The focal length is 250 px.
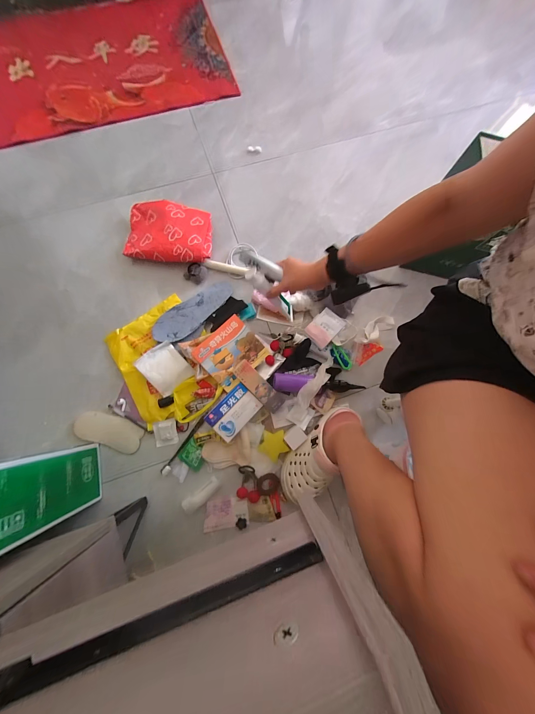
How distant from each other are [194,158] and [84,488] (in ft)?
3.34

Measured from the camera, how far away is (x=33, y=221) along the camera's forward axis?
0.78m

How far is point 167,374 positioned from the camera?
2.071 ft

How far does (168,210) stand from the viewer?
74.1 centimetres

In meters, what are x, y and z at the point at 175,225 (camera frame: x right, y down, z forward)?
(-0.265, -0.381, 0.721)

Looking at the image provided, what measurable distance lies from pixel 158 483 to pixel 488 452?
0.63 meters

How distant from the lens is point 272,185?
83.5cm

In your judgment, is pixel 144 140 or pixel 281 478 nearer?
pixel 281 478

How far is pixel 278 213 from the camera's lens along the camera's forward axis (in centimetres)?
81.0

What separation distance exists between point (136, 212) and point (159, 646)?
91.7cm

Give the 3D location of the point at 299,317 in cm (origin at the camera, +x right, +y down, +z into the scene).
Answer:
(9.1, -11.1, 70.3)

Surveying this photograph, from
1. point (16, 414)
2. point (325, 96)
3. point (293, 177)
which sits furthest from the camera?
point (325, 96)

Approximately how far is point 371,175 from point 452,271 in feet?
1.49

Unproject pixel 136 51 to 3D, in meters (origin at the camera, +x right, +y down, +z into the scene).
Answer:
(-0.529, -1.236, 1.010)

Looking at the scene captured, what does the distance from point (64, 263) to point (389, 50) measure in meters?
1.50

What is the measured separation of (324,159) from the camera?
0.86m

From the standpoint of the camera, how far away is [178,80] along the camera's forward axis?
936mm

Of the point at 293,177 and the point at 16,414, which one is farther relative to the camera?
the point at 293,177

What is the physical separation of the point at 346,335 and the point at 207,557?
0.58 meters

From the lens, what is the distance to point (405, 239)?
352 millimetres

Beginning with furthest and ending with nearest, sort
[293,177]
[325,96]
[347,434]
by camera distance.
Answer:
[325,96], [293,177], [347,434]

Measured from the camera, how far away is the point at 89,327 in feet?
2.32

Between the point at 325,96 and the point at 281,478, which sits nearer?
the point at 281,478
